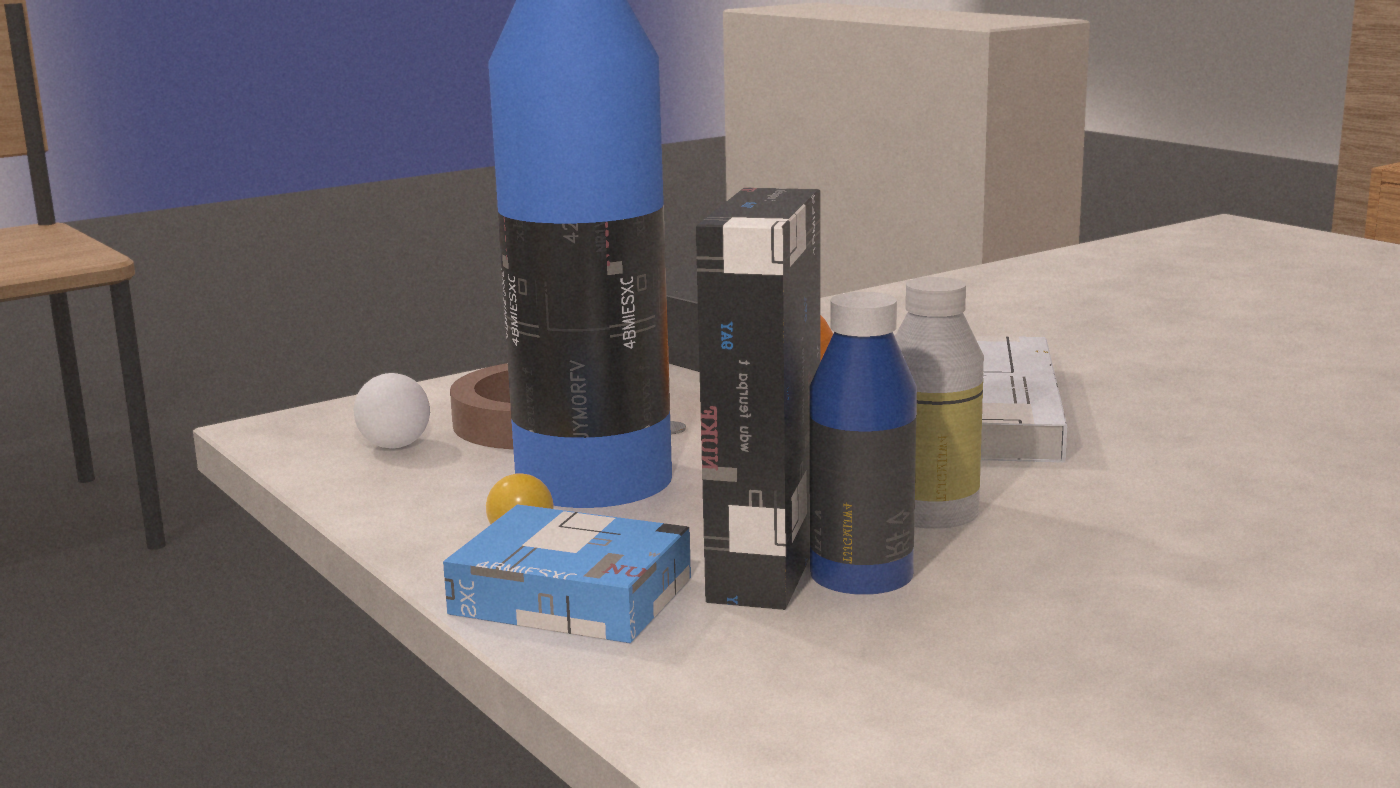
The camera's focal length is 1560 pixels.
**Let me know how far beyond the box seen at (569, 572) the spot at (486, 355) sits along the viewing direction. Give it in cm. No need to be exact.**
276

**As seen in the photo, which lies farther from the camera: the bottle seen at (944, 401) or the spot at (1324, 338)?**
spot at (1324, 338)

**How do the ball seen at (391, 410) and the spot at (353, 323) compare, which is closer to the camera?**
ball seen at (391, 410)

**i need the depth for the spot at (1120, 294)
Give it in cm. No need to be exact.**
124

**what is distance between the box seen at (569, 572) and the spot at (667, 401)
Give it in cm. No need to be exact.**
18

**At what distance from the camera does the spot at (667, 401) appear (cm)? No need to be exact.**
86

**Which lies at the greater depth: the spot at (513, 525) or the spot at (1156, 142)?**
spot at (1156, 142)

